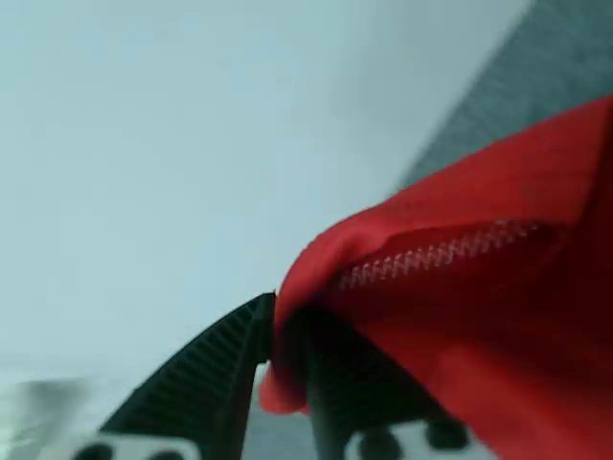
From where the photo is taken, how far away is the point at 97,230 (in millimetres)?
379

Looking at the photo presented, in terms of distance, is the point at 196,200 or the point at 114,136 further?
the point at 196,200

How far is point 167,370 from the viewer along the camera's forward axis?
0.316 ft

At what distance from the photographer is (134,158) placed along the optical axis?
35.4cm

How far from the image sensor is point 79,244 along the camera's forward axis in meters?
0.381

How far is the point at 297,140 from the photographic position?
0.367m

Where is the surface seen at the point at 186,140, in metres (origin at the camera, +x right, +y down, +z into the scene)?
(-0.098, -0.075, 0.355)

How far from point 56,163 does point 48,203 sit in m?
0.036

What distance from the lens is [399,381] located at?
3.63 inches

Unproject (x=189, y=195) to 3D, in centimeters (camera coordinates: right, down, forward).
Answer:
(-10.4, -3.2, 38.6)

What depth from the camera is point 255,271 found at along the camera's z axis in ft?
1.470

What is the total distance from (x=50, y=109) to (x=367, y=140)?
248mm

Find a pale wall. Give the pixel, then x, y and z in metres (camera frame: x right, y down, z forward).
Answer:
(145,144), at (-0.129, -0.070, 0.350)

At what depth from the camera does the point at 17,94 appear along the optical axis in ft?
1.000

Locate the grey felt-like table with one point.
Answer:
[556, 67]

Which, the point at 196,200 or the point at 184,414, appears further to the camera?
the point at 196,200

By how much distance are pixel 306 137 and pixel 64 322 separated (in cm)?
29.8

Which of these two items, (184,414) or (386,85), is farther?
(386,85)

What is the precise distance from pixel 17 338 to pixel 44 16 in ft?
1.028
